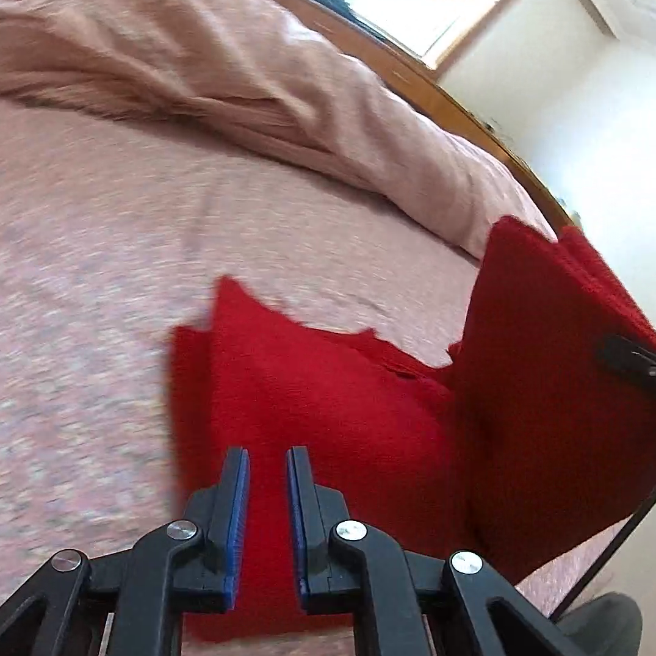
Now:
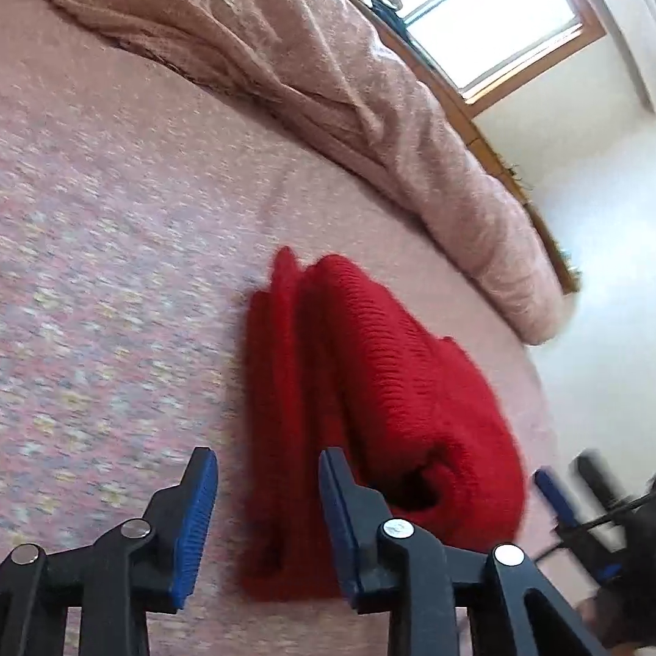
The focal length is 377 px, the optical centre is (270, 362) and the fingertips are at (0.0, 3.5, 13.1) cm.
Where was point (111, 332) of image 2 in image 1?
[24, 405]
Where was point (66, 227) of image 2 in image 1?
out of view
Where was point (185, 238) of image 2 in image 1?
[95, 290]
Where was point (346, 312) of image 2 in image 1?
[247, 342]
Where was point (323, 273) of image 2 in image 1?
[221, 299]
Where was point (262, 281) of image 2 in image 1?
[184, 314]
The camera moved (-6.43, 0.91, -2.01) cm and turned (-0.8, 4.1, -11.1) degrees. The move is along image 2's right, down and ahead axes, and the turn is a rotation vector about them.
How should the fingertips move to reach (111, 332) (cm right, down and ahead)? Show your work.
In image 1: (24, 405)
Lens distortion: too large to triangulate
Depth ≈ 18.2 cm
Right of the camera ≈ -8.2 cm
Down from the camera ≈ -1.6 cm
Offset = (right, down, depth) − fingertips = (-8.2, -1.6, 18.2) − (0.0, 3.5, 13.1) = (-8.2, -5.1, 5.1) cm
Is that point where the fingertips would close? no
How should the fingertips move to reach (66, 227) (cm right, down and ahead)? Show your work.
In image 1: out of view, so can't triangulate
Depth ≈ 18.4 cm
Right of the camera ≈ -11.8 cm
Down from the camera ≈ -7.8 cm
Offset = (right, down, depth) − fingertips = (-11.8, -7.8, 18.4) − (0.0, 3.5, 13.1) = (-11.8, -11.3, 5.3) cm
Is that point where the fingertips would close? no
